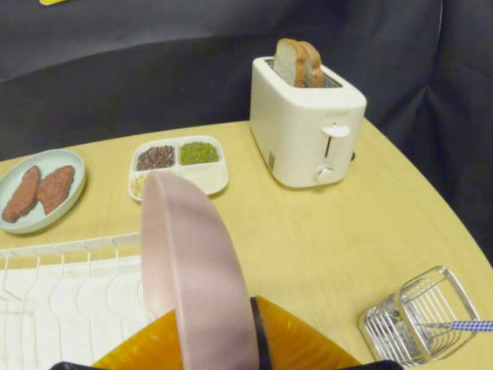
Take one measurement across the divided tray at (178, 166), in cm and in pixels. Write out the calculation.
Actual size ≈ 17.7 cm
Edges: (129, 172), (226, 162)
Size in pixels = √((226 − 129)² + (172 − 162)²) = 98 px
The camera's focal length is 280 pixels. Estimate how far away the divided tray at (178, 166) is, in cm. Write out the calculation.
Distance = focal length × actual size / size in pixels = 280 × 17.7 / 98 = 50.6 cm
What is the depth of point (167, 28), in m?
0.483
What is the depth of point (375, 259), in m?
0.337
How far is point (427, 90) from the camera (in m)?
0.715
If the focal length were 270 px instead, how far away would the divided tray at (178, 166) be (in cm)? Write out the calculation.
Distance = focal length × actual size / size in pixels = 270 × 17.7 / 98 = 48.8 cm
